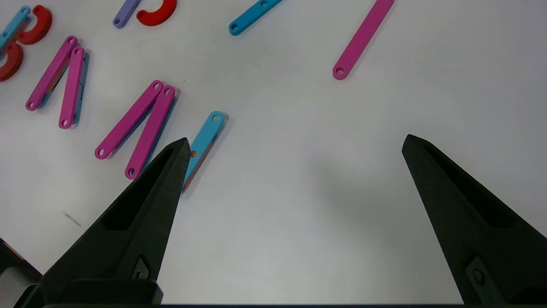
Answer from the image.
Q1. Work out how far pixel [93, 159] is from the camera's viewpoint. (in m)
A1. 0.372 m.

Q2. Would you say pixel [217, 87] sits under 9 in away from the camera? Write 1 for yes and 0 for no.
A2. 0

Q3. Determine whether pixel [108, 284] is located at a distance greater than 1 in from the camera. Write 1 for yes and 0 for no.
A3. 1

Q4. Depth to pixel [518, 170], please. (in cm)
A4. 26.9 cm.

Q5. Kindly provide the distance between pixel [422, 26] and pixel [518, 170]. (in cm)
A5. 18.8 cm.

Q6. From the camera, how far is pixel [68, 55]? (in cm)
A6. 41.7 cm.

